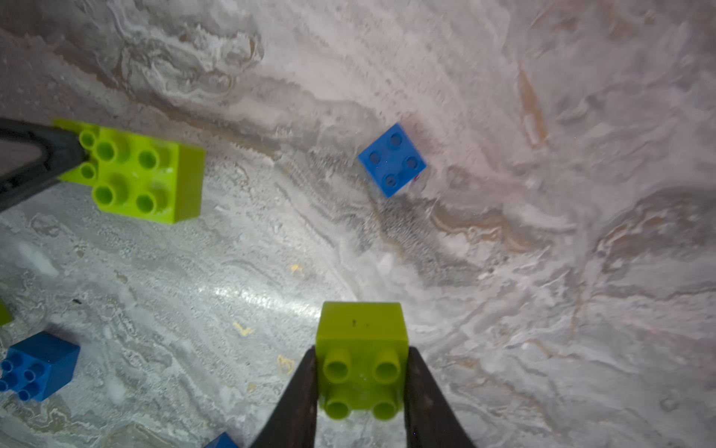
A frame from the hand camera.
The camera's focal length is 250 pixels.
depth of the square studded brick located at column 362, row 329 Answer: 8.9 centimetres
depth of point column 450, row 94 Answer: 16.9 centimetres
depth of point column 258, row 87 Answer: 17.0 centimetres
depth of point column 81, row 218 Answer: 18.4 centimetres
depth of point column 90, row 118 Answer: 17.4 centimetres
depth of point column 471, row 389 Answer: 20.0 centimetres
